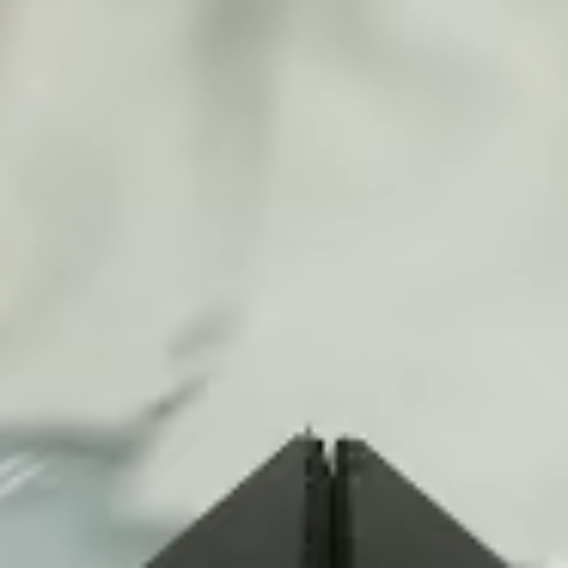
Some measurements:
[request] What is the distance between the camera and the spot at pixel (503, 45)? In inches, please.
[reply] 13.1in.
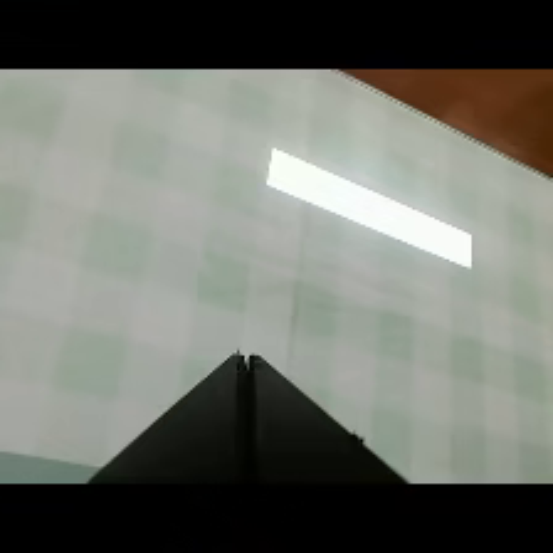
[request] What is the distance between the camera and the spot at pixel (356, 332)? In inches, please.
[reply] 18.2in.
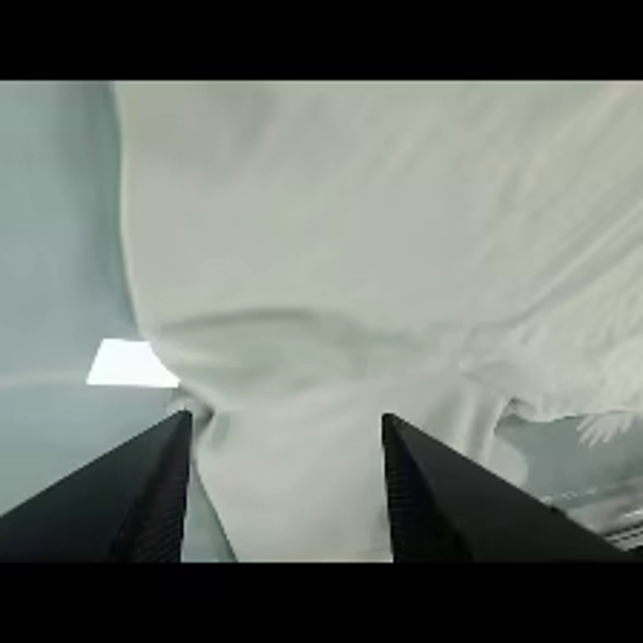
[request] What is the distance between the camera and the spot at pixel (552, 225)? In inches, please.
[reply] 13.4in.
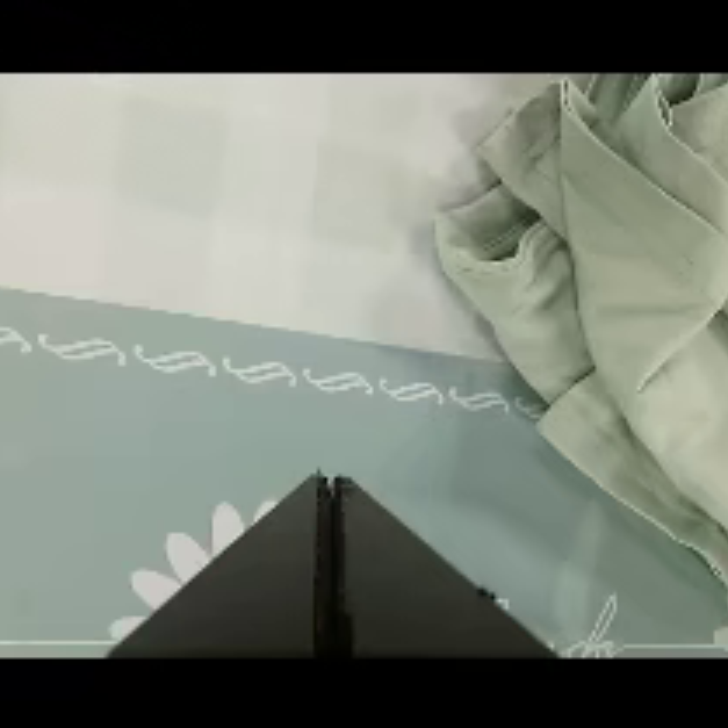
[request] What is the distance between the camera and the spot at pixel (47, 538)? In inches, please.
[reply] 12.3in.
